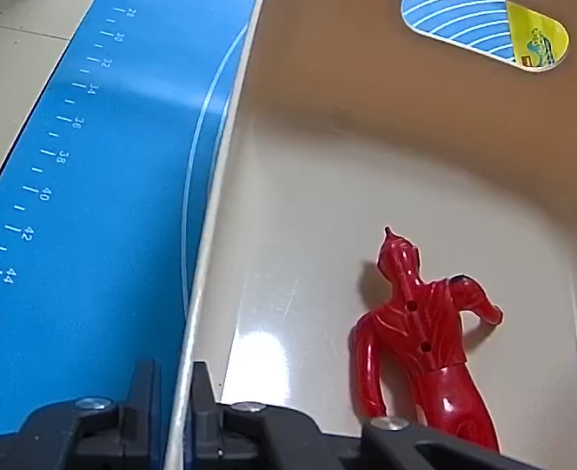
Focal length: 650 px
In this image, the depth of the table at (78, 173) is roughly 26.5 centimeters.
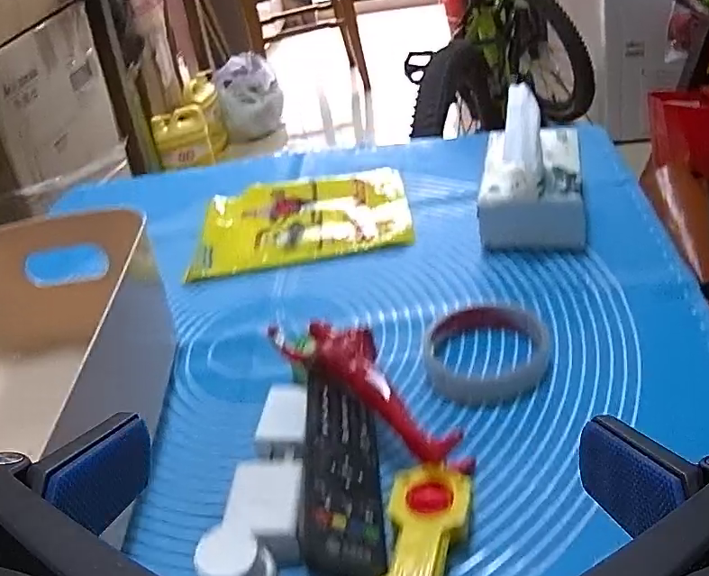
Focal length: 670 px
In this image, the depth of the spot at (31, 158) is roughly 114.4 centimeters.
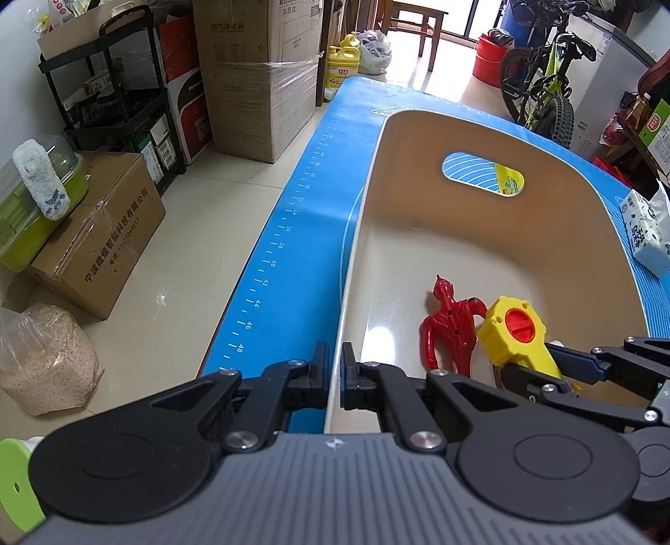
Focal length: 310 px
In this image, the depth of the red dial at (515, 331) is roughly 17.7 centimeters.
